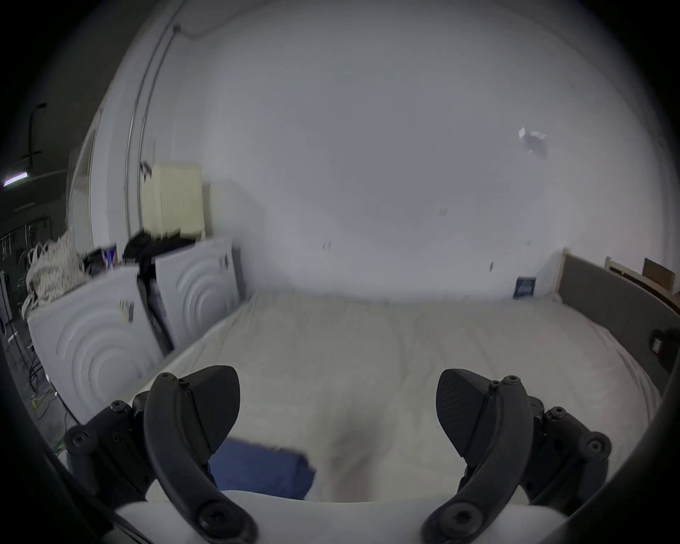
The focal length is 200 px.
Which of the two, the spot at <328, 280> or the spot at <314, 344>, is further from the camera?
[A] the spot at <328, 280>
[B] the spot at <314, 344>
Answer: [A] the spot at <328, 280>
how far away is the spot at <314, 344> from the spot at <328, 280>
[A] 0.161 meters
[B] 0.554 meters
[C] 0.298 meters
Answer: [B] 0.554 meters
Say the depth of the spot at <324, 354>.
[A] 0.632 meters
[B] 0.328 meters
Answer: [A] 0.632 meters
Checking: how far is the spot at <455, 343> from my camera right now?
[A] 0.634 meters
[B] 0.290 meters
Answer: [A] 0.634 meters
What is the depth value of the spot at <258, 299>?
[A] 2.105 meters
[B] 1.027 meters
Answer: [B] 1.027 meters
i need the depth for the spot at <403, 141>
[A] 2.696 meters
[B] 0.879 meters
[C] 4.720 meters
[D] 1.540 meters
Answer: [B] 0.879 meters
